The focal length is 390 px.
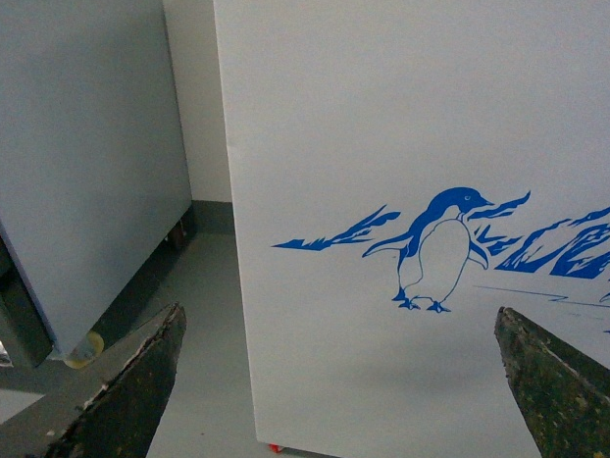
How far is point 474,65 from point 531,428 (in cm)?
25.2

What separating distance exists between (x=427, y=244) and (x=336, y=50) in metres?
0.17

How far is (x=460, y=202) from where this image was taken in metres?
0.32

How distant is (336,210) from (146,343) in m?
0.27

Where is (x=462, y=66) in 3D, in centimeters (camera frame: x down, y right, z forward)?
(-11.3, 10.9, 27.2)

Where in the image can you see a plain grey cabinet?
[80,164]

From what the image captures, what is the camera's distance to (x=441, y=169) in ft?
1.00

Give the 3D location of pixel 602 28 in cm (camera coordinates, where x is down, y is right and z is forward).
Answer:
(-12.7, 18.9, 25.0)

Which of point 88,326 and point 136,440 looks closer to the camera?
point 136,440

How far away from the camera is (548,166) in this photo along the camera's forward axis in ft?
0.96

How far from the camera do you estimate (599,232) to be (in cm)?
30.9

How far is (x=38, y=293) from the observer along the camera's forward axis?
21.99 inches

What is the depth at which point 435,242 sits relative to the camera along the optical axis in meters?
0.34

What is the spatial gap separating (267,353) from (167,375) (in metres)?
0.38

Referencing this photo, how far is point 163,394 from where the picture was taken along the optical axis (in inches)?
3.48

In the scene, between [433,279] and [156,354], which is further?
[433,279]

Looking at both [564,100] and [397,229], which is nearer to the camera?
[564,100]

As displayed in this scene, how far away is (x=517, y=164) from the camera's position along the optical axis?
295 millimetres
